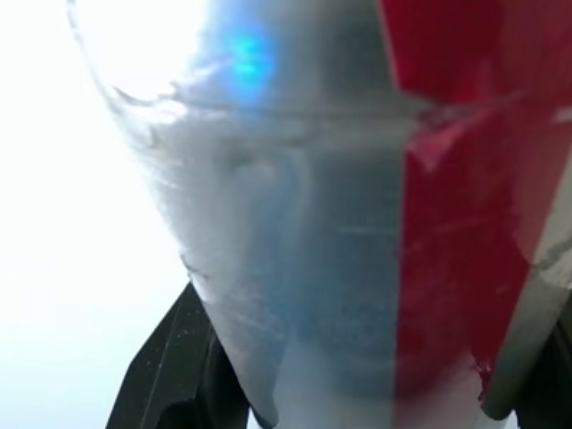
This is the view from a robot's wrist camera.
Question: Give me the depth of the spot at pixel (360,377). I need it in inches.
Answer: Somewhere near 2.8 in.

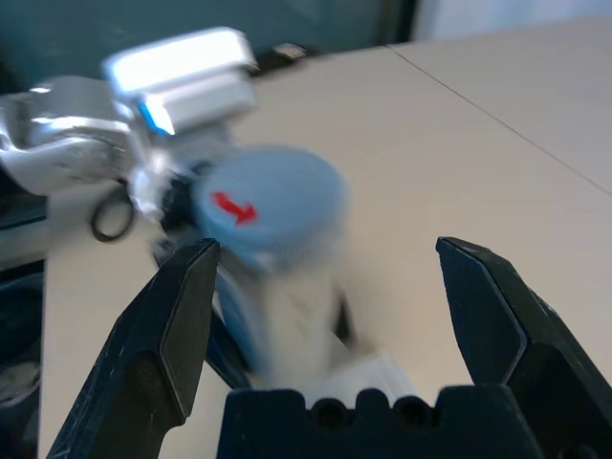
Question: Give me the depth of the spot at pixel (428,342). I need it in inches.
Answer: Somewhere near 11.8 in.

